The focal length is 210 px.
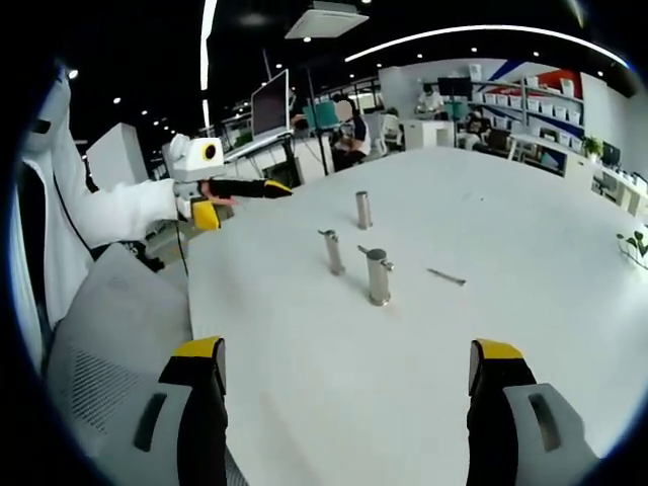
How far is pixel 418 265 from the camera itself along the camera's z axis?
271 millimetres

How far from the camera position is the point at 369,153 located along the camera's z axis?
2.445 metres

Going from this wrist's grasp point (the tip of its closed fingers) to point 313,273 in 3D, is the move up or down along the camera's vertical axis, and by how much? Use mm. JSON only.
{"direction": "up", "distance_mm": 26}

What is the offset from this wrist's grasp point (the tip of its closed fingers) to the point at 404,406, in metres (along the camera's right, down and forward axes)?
(0.051, 0.067, 0.008)

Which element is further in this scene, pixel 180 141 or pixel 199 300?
pixel 199 300

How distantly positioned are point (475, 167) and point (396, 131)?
3039 millimetres

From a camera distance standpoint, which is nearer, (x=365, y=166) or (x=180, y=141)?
(x=180, y=141)

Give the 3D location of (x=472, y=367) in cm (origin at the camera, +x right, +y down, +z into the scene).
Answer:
(6.7, 5.9, 7.9)

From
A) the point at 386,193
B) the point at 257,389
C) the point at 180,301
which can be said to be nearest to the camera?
the point at 257,389

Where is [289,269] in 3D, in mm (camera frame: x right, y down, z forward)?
(-71, 32, 315)

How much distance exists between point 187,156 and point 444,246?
394 millimetres

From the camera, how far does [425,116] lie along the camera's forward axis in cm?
371.1

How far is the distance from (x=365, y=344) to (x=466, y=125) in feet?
15.567

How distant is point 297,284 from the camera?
286 millimetres

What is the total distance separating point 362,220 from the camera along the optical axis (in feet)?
1.196

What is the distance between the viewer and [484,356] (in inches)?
2.79

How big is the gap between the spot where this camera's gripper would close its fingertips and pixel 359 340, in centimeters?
8.1

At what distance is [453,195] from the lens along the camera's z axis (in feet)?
1.415

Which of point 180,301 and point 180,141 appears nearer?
point 180,141

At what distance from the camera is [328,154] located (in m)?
2.188

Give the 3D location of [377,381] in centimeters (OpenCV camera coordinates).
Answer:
(3.5, 11.6, 15.9)

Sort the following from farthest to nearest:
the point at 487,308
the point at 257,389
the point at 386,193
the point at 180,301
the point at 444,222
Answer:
the point at 386,193 → the point at 444,222 → the point at 180,301 → the point at 487,308 → the point at 257,389

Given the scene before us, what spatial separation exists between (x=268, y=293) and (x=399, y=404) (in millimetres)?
214

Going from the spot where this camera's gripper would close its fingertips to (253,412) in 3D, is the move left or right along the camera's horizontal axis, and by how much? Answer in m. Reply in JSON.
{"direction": "left", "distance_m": 0.080}

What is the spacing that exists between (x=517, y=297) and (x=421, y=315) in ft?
0.427

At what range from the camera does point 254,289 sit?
0.959 ft

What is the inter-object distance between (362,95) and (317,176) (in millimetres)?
3872
